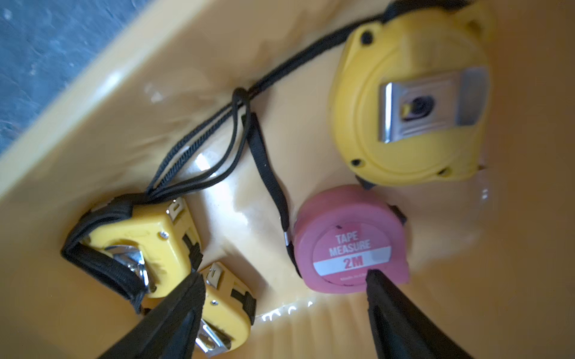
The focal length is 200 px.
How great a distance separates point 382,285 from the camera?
0.082 meters

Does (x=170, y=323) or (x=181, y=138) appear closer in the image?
(x=170, y=323)

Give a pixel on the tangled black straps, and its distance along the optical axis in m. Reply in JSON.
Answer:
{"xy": [199, 145], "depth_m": 0.104}

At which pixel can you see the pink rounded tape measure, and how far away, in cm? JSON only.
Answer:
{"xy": [351, 243], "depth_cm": 10.3}

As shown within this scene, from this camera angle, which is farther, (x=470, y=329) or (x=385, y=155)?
(x=470, y=329)

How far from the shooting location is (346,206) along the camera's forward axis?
0.100 meters

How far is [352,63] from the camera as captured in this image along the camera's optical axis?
7.3 centimetres

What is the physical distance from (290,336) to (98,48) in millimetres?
194

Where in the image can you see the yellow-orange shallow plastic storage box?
(93, 130)

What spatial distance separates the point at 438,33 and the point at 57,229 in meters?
0.173

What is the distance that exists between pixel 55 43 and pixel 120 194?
0.237 ft

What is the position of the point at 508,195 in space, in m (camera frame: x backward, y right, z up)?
(-0.103, 0.116, -0.011)

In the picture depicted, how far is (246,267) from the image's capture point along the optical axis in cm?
13.9

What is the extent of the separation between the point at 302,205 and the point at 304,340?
0.089 m

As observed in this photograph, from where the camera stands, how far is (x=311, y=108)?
0.100 meters

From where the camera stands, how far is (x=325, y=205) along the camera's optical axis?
0.106m

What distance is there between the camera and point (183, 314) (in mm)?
79

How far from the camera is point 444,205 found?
116 mm

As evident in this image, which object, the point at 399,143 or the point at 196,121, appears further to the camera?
the point at 196,121

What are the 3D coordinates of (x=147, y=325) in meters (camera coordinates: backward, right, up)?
(-0.064, -0.043, -0.045)
